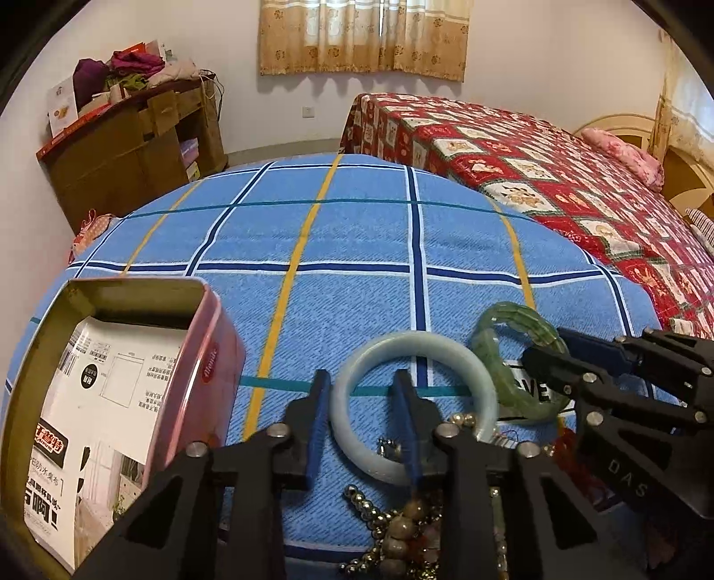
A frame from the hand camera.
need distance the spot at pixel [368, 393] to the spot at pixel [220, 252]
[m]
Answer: Approximately 0.145 metres
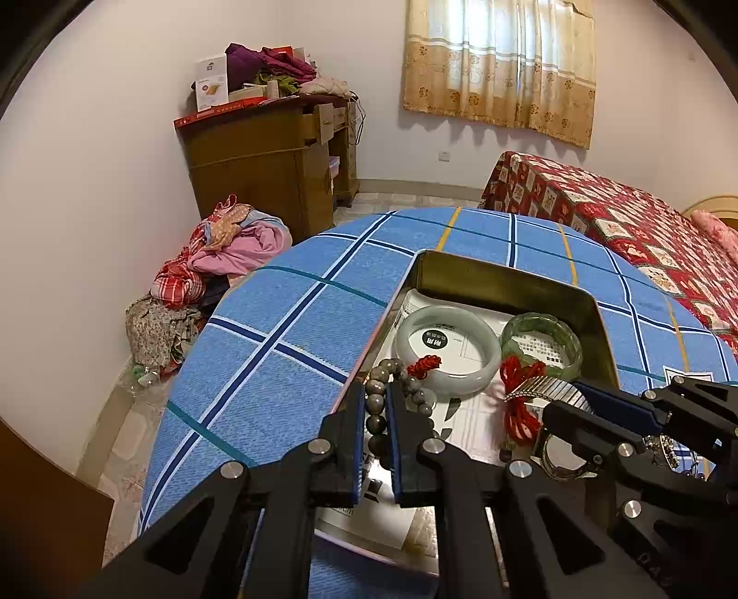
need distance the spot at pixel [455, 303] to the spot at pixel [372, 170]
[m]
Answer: Approximately 2.144 metres
